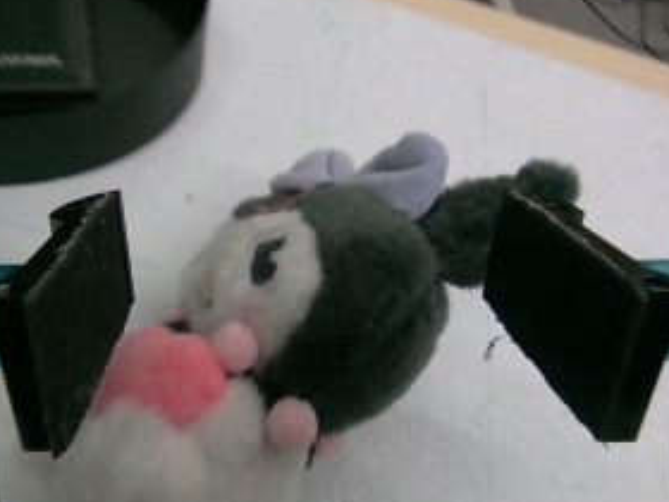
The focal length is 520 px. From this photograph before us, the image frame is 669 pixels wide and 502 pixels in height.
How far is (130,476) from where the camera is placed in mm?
78

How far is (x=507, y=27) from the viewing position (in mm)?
333

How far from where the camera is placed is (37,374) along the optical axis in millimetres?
65

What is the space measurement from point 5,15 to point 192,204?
0.335 feet

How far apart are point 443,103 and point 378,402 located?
176 millimetres

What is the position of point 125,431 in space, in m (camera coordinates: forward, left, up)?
(0.081, 0.034, -0.030)

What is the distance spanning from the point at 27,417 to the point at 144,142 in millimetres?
134

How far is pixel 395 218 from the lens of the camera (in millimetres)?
114

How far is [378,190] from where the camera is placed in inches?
4.74

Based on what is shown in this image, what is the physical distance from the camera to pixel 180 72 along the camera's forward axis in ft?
0.590

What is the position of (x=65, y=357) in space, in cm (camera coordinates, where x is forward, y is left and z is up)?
(7.2, 4.0, -1.6)

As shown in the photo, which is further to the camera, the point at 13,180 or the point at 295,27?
the point at 295,27

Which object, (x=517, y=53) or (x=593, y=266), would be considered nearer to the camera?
(x=593, y=266)

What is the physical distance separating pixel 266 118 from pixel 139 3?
0.286 feet

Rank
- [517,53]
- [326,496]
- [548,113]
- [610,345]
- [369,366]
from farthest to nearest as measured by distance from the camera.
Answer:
1. [517,53]
2. [548,113]
3. [326,496]
4. [369,366]
5. [610,345]

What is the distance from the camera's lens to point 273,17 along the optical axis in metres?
0.255

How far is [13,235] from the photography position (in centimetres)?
14.9

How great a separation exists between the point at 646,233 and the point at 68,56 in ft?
0.792

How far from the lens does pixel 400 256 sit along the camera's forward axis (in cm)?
10.8

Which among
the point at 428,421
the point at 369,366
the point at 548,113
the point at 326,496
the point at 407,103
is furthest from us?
the point at 548,113

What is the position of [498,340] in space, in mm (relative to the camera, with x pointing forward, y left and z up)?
(181, -54, -30)

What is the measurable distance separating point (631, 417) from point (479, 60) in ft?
0.769

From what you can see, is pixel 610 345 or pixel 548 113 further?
pixel 548 113
